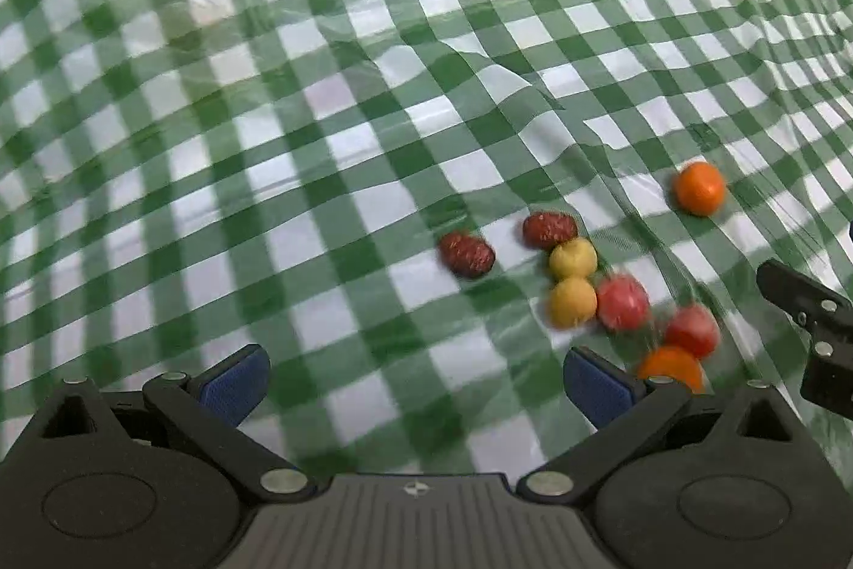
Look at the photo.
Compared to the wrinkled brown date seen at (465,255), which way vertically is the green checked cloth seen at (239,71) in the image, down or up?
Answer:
up
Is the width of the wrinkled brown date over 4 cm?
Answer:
no
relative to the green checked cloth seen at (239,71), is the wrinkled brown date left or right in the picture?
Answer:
right
